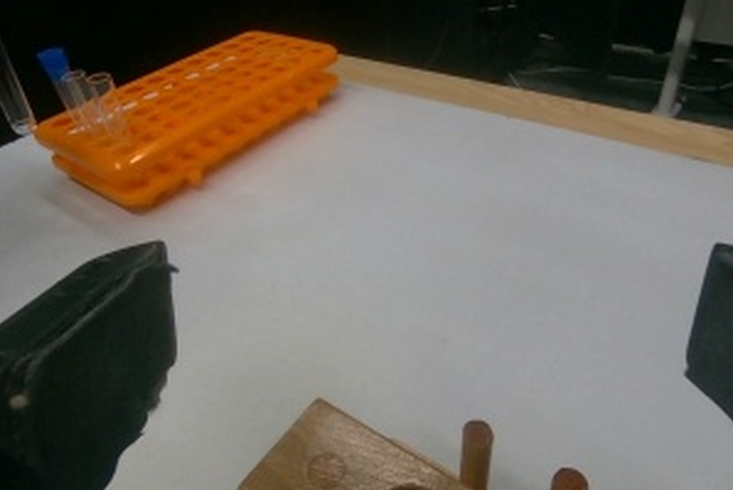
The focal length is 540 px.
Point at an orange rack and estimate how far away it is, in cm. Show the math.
Location: (225, 94)
Edges: (69, 176), (336, 57)
Size in pixels = sqrt((336 - 69)^2 + (176 - 57)^2) = 292 px
Actual size: about 24.8 cm
Depth = focal length * actual size / size in pixels = 540 * 24.8 / 292 = 45.9 cm
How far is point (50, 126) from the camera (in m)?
0.42
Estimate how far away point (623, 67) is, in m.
1.95
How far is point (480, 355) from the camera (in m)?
0.27
